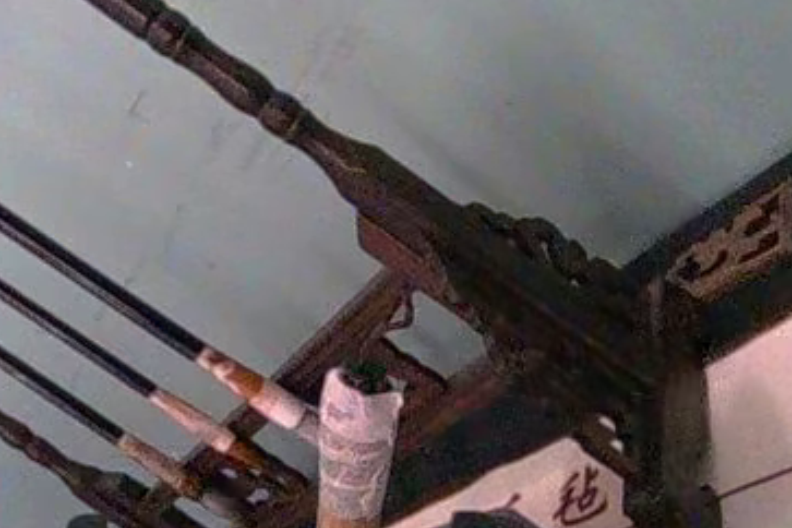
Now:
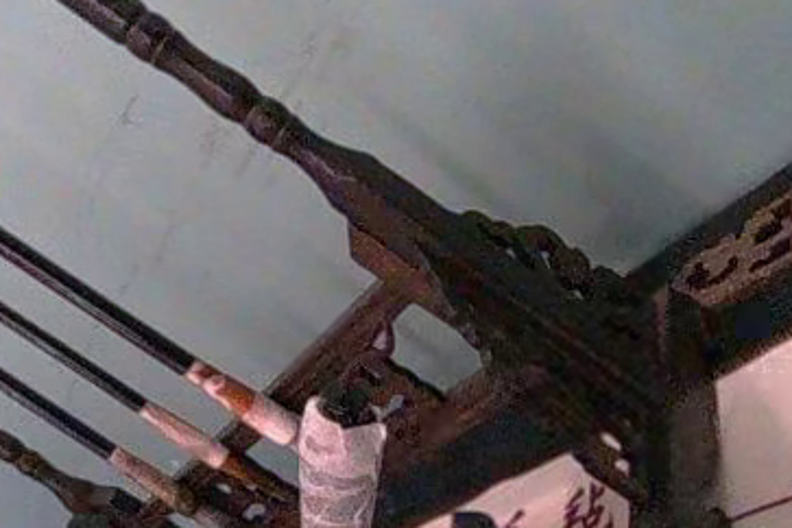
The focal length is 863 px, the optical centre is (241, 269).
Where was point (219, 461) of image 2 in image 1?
[226, 445]
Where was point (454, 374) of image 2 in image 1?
[457, 359]
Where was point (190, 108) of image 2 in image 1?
[198, 103]
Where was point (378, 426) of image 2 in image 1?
[395, 395]
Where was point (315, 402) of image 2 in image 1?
[336, 372]
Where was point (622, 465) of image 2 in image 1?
[618, 445]
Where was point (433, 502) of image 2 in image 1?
[434, 486]
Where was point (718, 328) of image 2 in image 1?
[708, 317]
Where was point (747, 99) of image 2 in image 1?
[737, 98]
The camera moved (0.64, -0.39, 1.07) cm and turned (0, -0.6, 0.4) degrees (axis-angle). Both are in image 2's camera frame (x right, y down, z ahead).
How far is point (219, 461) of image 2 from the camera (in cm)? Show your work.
Same point in image 1: (226, 445)
Lens distortion: small
With the camera's turn undone = (226, 445) rotated by (0, 0.6, -0.4) degrees = (236, 445)
Disparity in x = 236 - 219 = 17 px
Pixels from centre = 236 - 241 = -5 px
Depth = (focal length * move right - pixels from centre * move ahead) / disparity = (863 * 0.64 - (-5) * 1.07) / 17 = (552.32 - (-5.35)) / 17 = 557.67 / 17 = 32.8 cm
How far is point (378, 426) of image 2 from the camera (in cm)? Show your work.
Same point in image 1: (395, 395)
Lens distortion: small
With the camera's turn undone = (395, 395) rotated by (0, 0.6, -0.4) degrees = (405, 394)
Disparity in y = 394 - 426 = -32 px
Pixels from centre = 394 - 269 = 125 px
Depth = (focal length * move down - pixels from centre * move ahead) / disparity = (863 * (-0.39) - 125 * 1.07) / (-32) = (-336.57 - 133.75) / (-32) = -470.32 / (-32) = 14.7 cm
